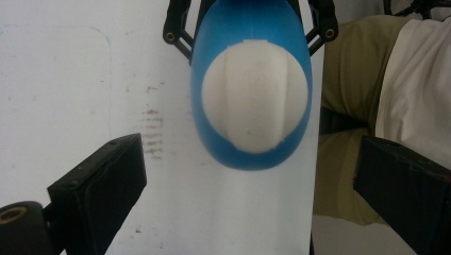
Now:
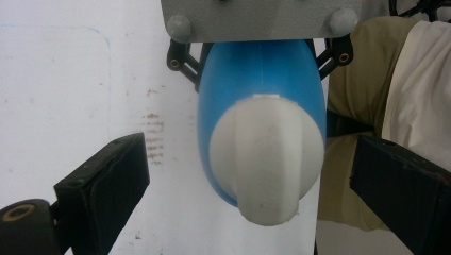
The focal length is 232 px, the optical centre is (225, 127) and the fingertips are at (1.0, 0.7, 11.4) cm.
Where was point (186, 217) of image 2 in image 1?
[185, 210]
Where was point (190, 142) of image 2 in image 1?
[189, 137]
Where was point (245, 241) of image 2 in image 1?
[243, 233]
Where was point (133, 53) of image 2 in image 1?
[133, 51]
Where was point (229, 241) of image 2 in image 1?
[227, 233]
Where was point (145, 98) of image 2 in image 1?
[144, 94]
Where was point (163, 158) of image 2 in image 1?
[162, 153]
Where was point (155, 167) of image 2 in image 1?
[155, 162]
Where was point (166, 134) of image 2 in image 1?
[165, 129]
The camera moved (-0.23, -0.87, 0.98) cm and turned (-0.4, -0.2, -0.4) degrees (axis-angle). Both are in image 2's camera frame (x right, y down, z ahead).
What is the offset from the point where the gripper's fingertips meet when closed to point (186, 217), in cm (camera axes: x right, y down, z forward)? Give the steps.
Same point in image 1: (185, 210)
Lens distortion: small
With the camera's turn undone = (185, 210) rotated by (0.4, 0.2, 0.4) degrees = (185, 208)
Parallax in y = 208 − 217 = -9 px, too small to triangulate
Depth by eye ≈ 33.1 cm
Right of the camera = (x − centre x) × depth / focal length = (186 − 225) × 33.1 / 232 = -5.6 cm
Down from the camera = (y − centre y) × depth / focal length = (217 − 127) × 33.1 / 232 = 12.8 cm
Offset = (right, down, depth) − fingertips = (-5.6, 12.8, 33.1) − (1.0, 0.7, 11.4) = (-6.6, 12.1, 21.7) cm
Between the fingers? no
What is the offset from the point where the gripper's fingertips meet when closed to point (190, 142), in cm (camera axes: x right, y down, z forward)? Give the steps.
Same point in image 1: (189, 137)
Lens distortion: small
With the camera's turn undone = (189, 137) rotated by (0.4, 0.2, 0.4) degrees = (190, 135)
Parallax in y = 135 − 142 = -7 px, too small to triangulate
Depth by eye ≈ 32.2 cm
Right of the camera = (x − centre x) × depth / focal length = (190 − 225) × 32.2 / 232 = -4.9 cm
Down from the camera = (y − centre y) × depth / focal length = (142 − 127) × 32.2 / 232 = 2.1 cm
Offset = (right, down, depth) − fingertips = (-4.9, 2.1, 32.2) − (1.0, 0.7, 11.4) = (-5.9, 1.4, 20.8) cm
Between the fingers? no
